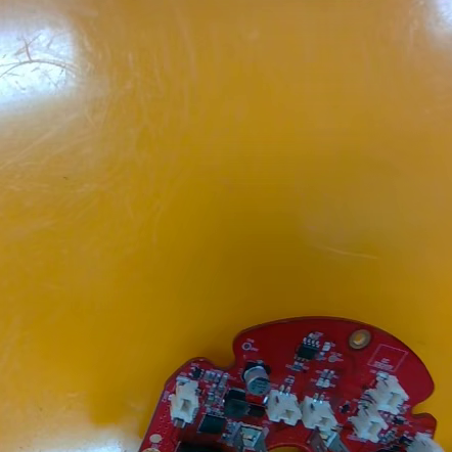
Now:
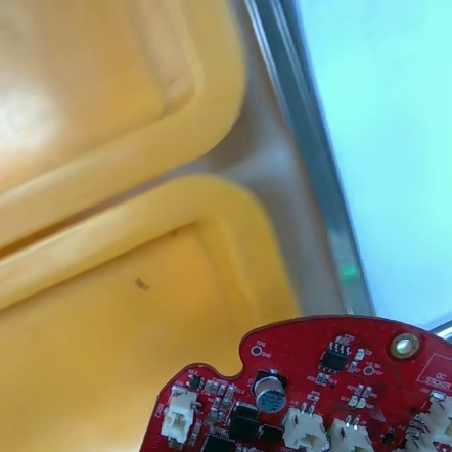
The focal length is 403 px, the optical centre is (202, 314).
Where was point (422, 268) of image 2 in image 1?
out of view
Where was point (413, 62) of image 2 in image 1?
out of view
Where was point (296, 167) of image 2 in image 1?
out of view
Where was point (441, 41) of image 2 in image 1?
out of view
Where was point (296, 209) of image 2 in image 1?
out of view
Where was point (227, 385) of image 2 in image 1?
moved
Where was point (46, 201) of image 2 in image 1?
out of view
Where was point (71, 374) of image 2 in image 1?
out of view
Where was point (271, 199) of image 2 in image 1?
out of view
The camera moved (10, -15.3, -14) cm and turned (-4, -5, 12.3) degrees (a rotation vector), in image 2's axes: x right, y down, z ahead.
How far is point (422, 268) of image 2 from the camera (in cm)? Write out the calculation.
In image 1: out of view, so can't triangulate
Depth ≈ 22.4 cm
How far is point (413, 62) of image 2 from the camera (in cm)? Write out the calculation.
In image 1: out of view, so can't triangulate
Depth ≈ 18.6 cm
